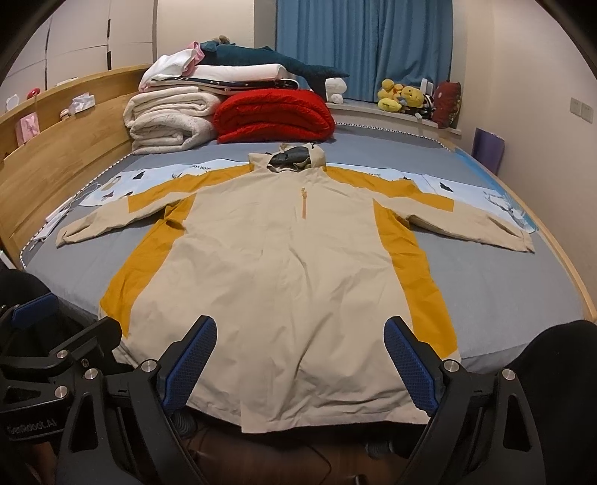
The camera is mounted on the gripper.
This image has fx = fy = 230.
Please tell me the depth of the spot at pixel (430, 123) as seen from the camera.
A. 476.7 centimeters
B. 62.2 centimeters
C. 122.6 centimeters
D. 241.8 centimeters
C

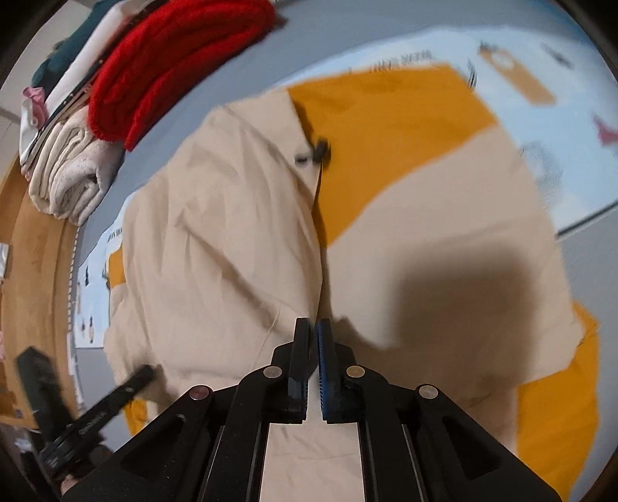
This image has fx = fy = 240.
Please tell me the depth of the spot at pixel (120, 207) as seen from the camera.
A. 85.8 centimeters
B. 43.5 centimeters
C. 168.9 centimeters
B

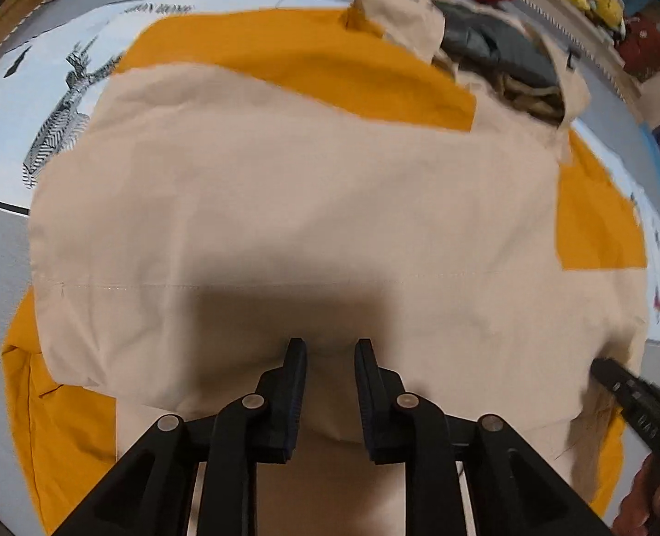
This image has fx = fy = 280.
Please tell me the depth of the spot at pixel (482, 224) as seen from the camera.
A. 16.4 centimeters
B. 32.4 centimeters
A

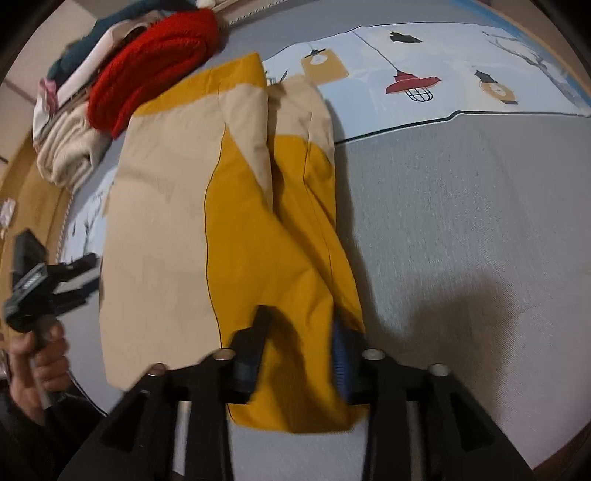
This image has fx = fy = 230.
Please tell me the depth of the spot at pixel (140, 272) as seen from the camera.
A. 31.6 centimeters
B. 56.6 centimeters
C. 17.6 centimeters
C

